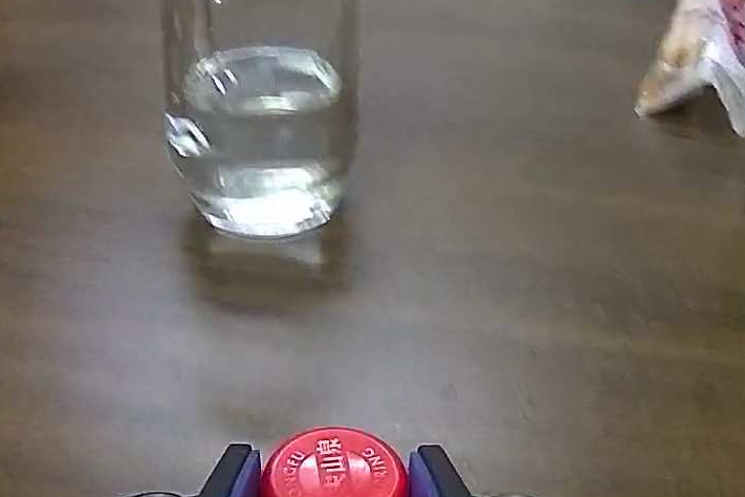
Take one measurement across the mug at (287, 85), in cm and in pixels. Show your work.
Real size ≈ 6.5 cm
Edge pixels: (163, 85), (358, 85)
Apparent size = 358 - 163 = 195 px
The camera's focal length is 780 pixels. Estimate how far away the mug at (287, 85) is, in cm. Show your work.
Distance = focal length × real size / apparent size = 780 × 6.5 / 195 = 26.0 cm
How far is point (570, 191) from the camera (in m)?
0.30
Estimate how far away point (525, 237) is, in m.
0.28
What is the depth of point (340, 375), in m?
0.22
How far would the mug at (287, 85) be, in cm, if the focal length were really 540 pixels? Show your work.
Distance = focal length × real size / apparent size = 540 × 6.5 / 195 = 18.0 cm
